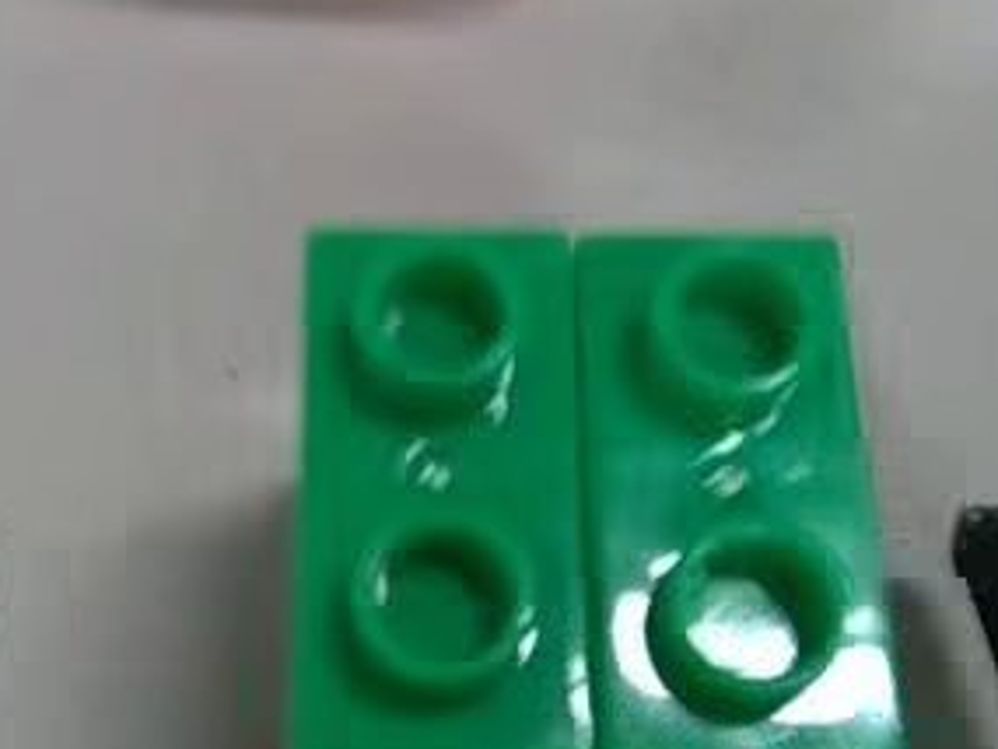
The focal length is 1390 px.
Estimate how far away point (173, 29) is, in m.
0.126
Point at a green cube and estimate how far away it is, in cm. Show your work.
Position in the image: (744, 659)
Edge pixels: (586, 538), (877, 538)
Apparent size = 877 - 586 = 291 px
Real size ≈ 1.7 cm
Distance = focal length * real size / apparent size = 1390 * 1.7 / 291 = 8.1 cm
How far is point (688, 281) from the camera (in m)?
0.085
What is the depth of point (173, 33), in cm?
12.6
